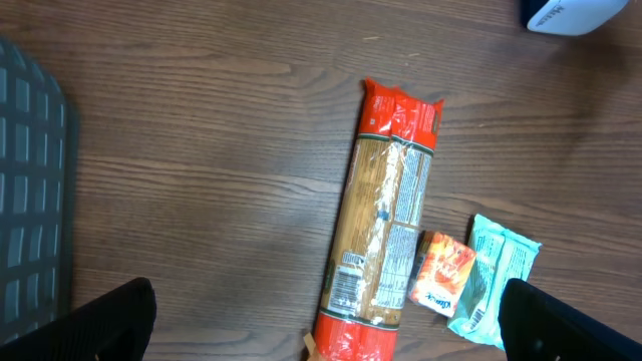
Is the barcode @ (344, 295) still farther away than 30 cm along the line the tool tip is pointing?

no

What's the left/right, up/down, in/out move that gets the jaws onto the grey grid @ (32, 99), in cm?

22.6 cm left, 1.9 cm up and 18.2 cm forward

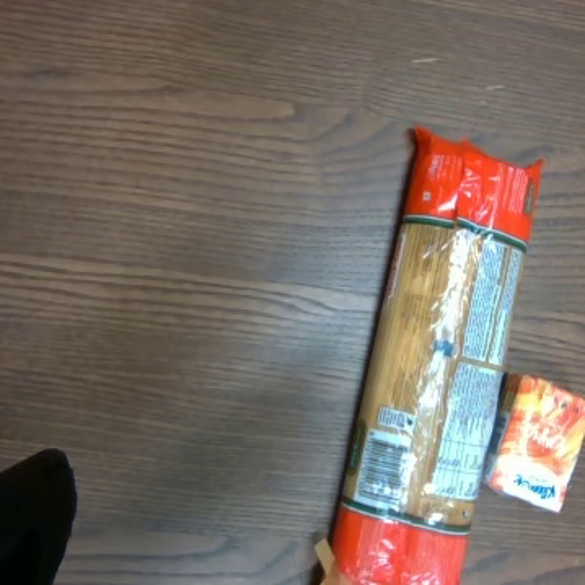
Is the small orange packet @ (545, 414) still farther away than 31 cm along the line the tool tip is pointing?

no

